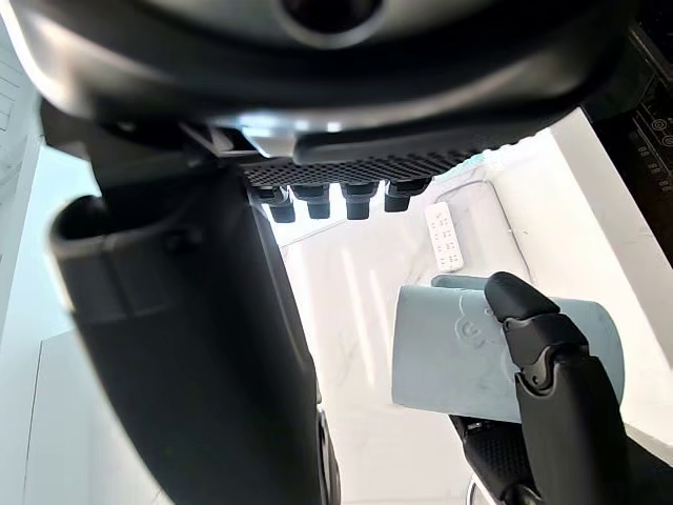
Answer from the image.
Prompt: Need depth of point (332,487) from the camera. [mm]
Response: 99 millimeters

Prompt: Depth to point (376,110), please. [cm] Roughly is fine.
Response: 5 centimeters

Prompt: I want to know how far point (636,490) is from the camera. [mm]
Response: 123 millimeters

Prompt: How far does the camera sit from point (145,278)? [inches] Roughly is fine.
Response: 2 inches

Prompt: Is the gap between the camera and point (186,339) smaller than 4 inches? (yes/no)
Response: Yes

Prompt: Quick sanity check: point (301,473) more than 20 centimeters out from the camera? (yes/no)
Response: No

